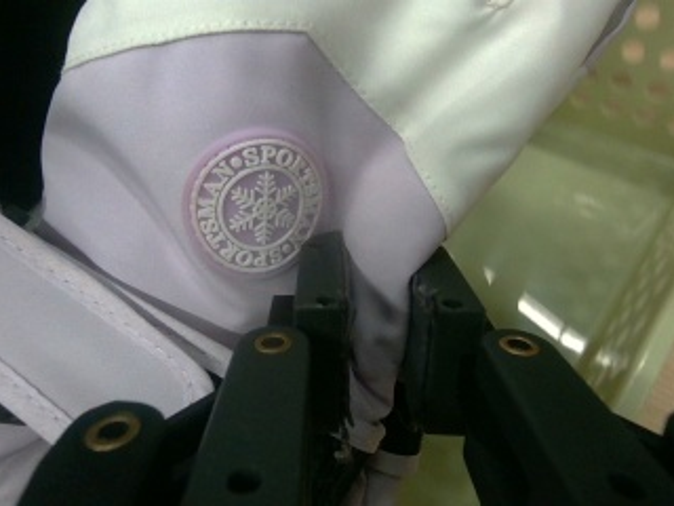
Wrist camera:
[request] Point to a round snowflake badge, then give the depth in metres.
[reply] (255, 207), 0.08 m
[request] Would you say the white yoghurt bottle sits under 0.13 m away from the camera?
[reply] I can't see the white yoghurt bottle here.
